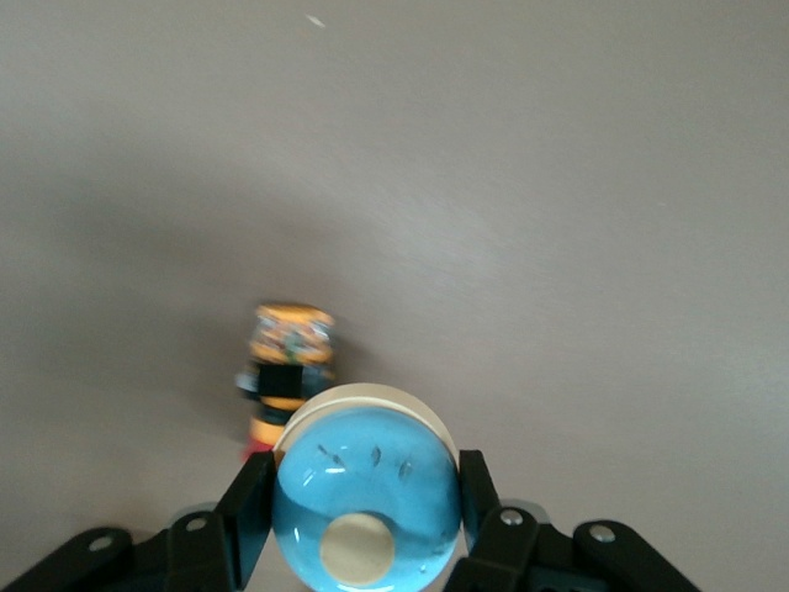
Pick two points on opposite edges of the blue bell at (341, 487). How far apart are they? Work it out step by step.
True size ≈ 5.3 cm
Edge pixels: (274, 487), (459, 487)
Size in the image = 459 - 274 = 185 px
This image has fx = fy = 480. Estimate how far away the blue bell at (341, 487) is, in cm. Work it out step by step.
Distance from the camera = focal length × true size / size in the image = 480 × 5.3 / 185 = 13.8 cm
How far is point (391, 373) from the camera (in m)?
0.250
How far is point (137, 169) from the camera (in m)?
0.220
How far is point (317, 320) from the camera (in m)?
0.220
